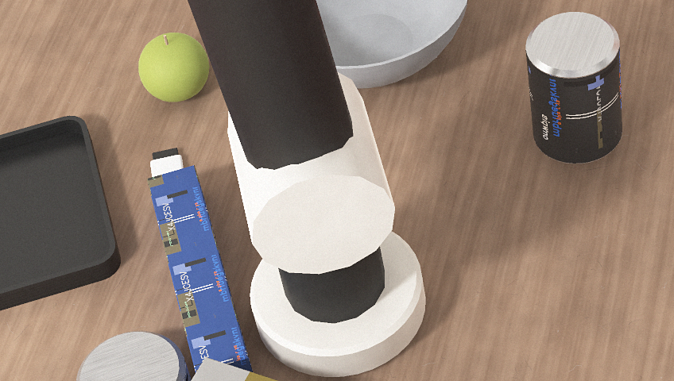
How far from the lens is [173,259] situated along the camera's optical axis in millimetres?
1441

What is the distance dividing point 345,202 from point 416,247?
218mm

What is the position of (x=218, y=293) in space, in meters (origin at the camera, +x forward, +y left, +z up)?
(1.411, 0.092, -0.080)

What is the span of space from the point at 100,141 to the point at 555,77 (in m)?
0.419

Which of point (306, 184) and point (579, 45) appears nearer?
point (306, 184)

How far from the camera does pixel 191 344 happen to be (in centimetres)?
138.2

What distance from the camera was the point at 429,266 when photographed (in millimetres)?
1448

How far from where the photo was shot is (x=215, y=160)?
61.29 inches

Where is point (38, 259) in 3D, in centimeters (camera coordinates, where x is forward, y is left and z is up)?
(150.6, 24.8, -5.8)

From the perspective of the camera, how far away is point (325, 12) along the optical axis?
1.645m

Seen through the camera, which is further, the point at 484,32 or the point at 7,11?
the point at 7,11

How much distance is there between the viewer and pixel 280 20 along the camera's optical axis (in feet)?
3.764

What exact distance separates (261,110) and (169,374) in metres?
0.265

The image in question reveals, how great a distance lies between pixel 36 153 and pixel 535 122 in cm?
43.8

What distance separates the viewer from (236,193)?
1.529 meters

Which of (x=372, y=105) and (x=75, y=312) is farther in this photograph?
(x=372, y=105)

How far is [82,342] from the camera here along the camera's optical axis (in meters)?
1.446
